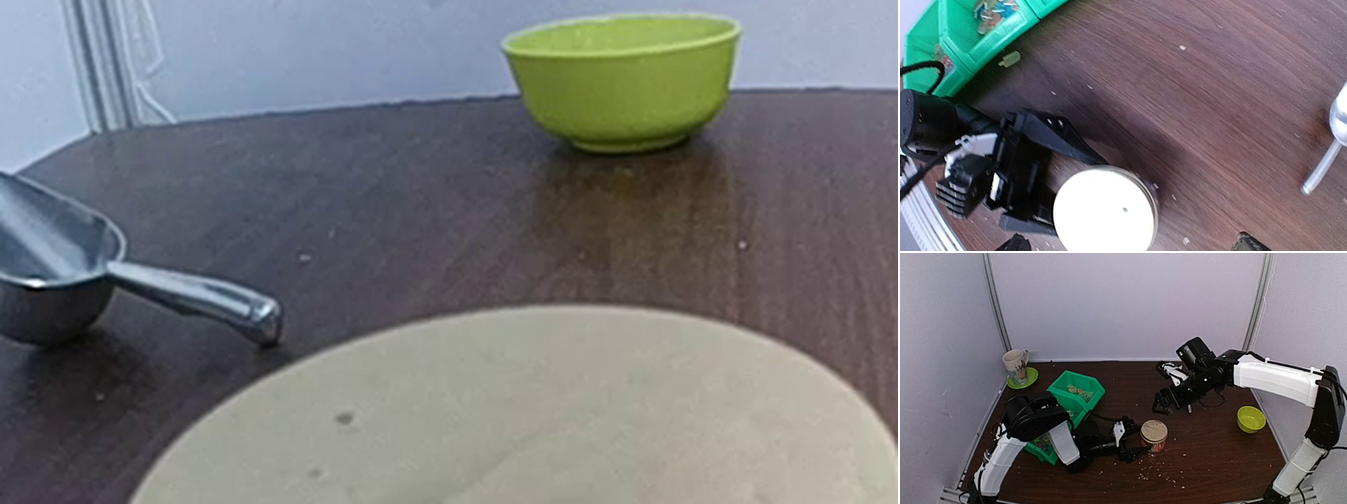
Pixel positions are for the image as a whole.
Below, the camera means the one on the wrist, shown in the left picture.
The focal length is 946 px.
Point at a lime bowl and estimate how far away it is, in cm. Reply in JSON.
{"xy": [624, 78], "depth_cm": 39.6}
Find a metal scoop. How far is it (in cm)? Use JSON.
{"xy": [21, 249], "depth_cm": 31.3}
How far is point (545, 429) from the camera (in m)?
0.096
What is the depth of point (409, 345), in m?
0.117
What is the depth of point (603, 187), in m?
0.382
